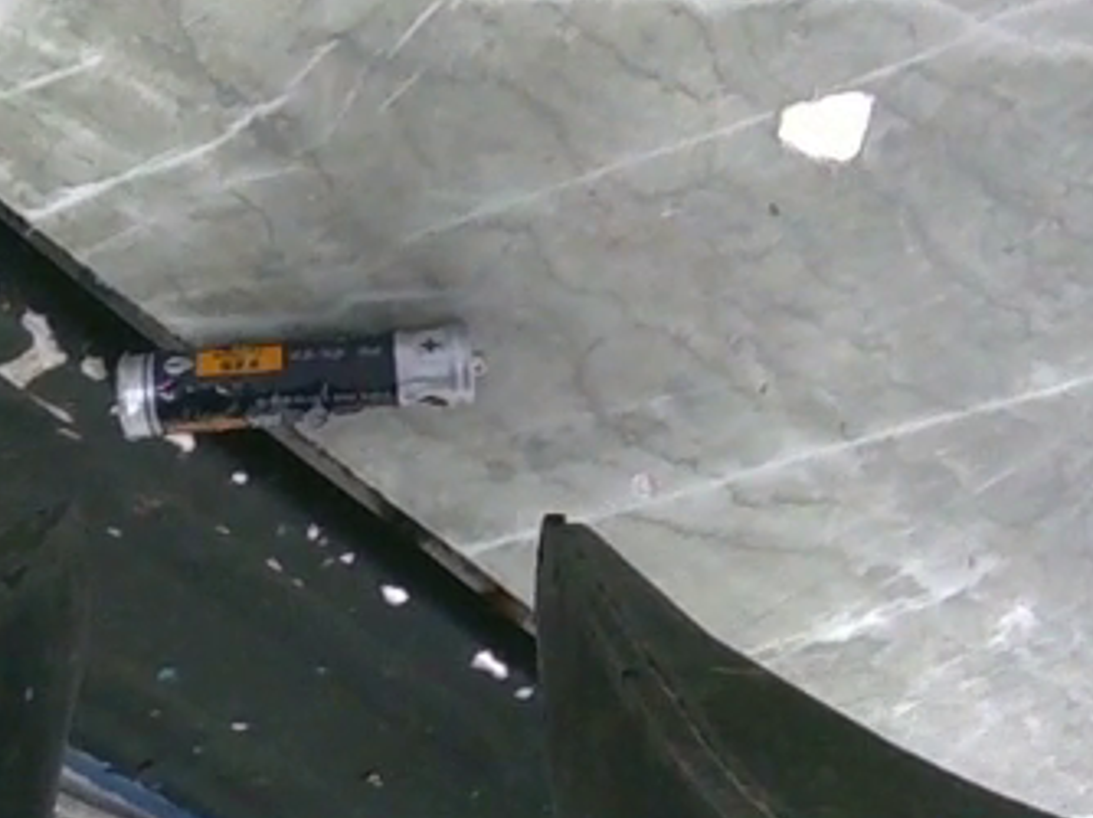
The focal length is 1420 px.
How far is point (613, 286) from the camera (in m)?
0.167
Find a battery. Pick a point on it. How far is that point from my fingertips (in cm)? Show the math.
Where the fingertips would meet: pixel (304, 542), depth ≈ 14.9 cm
Battery: pixel (260, 384), depth ≈ 16.6 cm
Forward = object depth - fingertip depth = 16.6 - 14.9 = 1.7 cm
Right of the fingertips ≈ -0.6 cm
Down from the fingertips ≈ -1.6 cm
Total distance = √(forward² + right² + down²) = √(1.7² + (-0.6)² + (-1.6)²) = 2.4 cm
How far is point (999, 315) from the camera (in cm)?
17.1
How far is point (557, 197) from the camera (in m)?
0.160
